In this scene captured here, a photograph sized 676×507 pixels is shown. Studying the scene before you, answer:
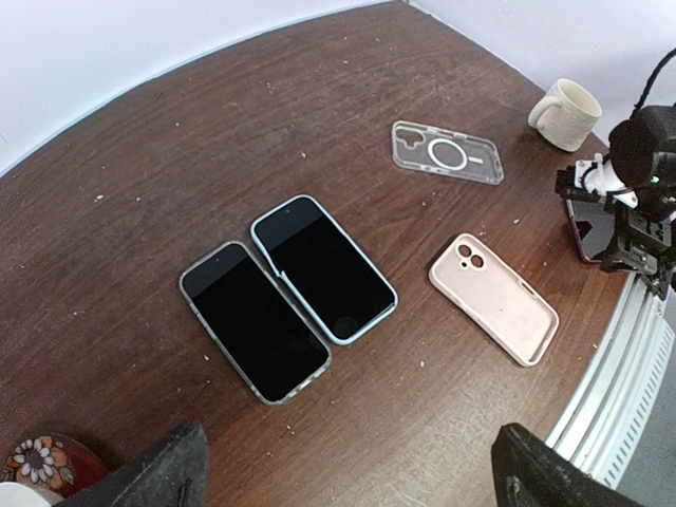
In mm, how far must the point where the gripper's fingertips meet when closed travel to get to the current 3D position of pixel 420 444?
226

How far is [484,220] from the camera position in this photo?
1.317 ft

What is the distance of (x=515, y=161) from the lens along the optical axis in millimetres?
461

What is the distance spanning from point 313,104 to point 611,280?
1.560 feet

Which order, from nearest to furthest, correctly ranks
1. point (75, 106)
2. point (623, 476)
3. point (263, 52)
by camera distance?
point (623, 476), point (75, 106), point (263, 52)

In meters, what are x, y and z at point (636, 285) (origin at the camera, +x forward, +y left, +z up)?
(0.400, -0.420, -0.031)

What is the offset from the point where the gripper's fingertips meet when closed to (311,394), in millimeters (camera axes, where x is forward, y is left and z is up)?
(198, 32, -59)

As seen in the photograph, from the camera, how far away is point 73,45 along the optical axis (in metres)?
0.324

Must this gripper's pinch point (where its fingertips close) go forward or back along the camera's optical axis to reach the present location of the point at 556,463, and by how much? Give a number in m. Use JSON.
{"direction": "back", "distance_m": 0.028}

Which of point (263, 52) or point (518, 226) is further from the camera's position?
point (263, 52)

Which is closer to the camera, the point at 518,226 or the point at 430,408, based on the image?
the point at 430,408

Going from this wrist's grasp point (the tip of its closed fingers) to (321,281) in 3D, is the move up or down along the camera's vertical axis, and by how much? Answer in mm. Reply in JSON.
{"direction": "up", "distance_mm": 37}

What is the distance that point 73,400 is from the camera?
0.813 feet

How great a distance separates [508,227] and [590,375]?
20.5 cm

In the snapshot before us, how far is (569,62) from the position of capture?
1.795ft

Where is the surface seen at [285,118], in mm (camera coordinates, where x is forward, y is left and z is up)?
(430, 80, 188)

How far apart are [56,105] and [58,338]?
349 millimetres

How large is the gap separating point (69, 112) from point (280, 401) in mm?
511

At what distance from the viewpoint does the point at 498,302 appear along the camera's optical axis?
352mm

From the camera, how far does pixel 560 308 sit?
0.364 meters

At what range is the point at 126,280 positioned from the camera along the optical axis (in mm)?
308

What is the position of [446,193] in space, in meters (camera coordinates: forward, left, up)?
(0.410, -0.118, 0.084)

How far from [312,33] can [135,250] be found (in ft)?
1.578

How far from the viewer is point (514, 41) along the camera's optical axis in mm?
610

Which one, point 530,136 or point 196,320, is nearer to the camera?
point 196,320

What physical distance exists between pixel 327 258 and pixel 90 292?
248mm

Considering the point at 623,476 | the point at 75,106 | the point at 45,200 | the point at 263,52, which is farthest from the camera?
the point at 263,52
